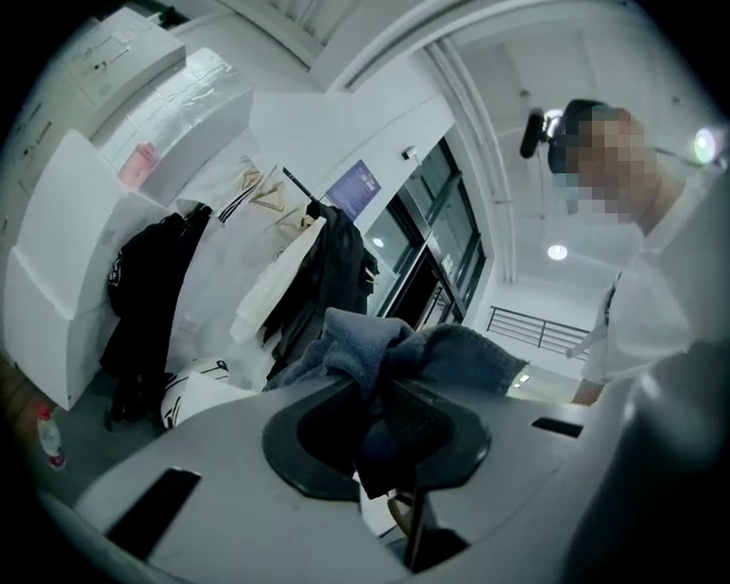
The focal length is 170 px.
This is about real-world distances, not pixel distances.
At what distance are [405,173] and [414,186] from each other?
0.85 m

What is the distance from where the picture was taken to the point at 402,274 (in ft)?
7.19

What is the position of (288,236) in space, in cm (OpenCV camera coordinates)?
(-51.0, -33.4, 100.7)

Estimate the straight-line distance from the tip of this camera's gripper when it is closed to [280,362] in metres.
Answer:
0.89

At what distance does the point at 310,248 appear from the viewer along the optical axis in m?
0.76

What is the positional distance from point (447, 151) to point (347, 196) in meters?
2.82

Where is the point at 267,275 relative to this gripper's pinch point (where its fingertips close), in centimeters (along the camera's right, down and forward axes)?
(-40.8, -10.9, 51.4)

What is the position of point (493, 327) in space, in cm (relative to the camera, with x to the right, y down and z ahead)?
(355.1, 110.1, 423.1)

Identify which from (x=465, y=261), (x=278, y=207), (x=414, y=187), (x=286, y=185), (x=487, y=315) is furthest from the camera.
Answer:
(x=487, y=315)

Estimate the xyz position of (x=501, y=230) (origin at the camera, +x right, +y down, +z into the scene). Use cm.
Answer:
(325.0, -143.6, 349.6)

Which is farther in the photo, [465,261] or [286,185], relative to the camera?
[465,261]

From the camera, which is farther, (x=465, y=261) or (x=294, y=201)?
(x=465, y=261)

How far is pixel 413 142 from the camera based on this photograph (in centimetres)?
149.9

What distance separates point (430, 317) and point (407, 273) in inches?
43.94

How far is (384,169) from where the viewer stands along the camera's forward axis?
1339 mm

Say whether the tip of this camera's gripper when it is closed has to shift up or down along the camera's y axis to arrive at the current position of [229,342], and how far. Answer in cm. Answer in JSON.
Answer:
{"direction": "down", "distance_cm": 27.9}

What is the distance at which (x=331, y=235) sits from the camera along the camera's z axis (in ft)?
2.69

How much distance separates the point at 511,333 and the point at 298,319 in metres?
5.34

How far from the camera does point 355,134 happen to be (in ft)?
3.59

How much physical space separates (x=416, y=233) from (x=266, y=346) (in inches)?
83.62

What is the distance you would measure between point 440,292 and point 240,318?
9.479ft

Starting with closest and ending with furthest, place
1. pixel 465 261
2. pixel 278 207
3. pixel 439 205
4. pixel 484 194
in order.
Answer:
pixel 278 207
pixel 439 205
pixel 484 194
pixel 465 261

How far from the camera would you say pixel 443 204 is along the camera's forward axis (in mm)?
2517

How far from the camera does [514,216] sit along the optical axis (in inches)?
123.59

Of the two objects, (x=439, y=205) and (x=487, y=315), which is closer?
(x=439, y=205)

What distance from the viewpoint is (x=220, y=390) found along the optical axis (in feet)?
0.95

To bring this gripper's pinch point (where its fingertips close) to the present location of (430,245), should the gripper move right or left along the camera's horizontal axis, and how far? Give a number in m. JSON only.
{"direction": "right", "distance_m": 0.882}
